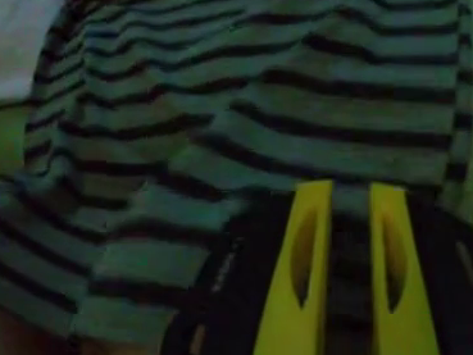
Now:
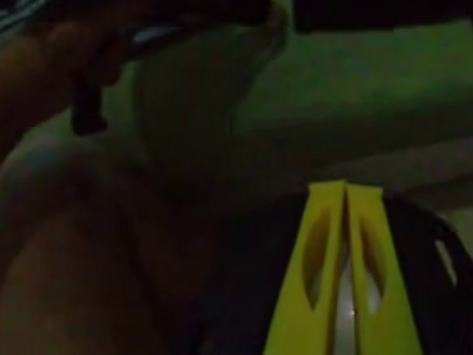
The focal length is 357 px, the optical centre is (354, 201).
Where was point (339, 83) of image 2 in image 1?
out of view
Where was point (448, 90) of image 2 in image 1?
out of view
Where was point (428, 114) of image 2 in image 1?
out of view
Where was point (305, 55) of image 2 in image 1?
out of view
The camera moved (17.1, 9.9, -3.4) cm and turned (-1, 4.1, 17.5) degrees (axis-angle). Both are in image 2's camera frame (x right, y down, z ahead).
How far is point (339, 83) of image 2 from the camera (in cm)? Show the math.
Same point in image 1: out of view, so can't triangulate
Estimated depth ≈ 33.2 cm
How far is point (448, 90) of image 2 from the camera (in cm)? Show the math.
Same point in image 1: out of view, so can't triangulate
Estimated depth ≈ 33.5 cm
